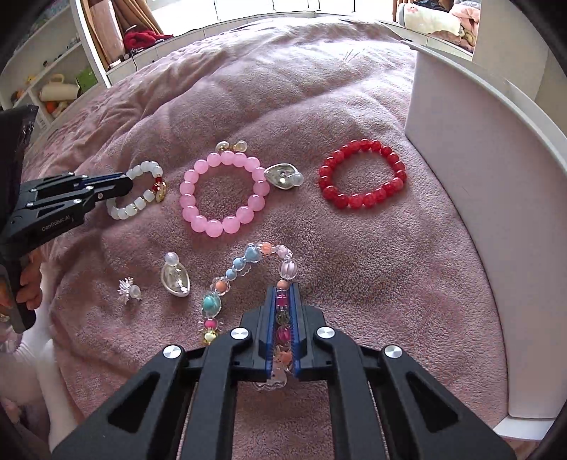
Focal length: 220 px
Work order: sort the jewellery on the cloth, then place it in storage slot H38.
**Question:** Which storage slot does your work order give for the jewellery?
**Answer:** The work order gives storage slot H38.

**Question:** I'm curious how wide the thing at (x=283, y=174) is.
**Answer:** 0.023 m.

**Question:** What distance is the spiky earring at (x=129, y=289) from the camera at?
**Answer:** 0.128 m.

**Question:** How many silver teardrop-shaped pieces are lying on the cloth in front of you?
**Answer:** There are two silver teardrop-shaped pieces on the cloth.

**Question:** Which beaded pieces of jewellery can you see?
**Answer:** I can see a pink bracelet, a red bracelet, a whitish bracelet and a multicoloured string of beads.

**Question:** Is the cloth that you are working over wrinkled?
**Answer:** Yes, the cloth is wrinkled.

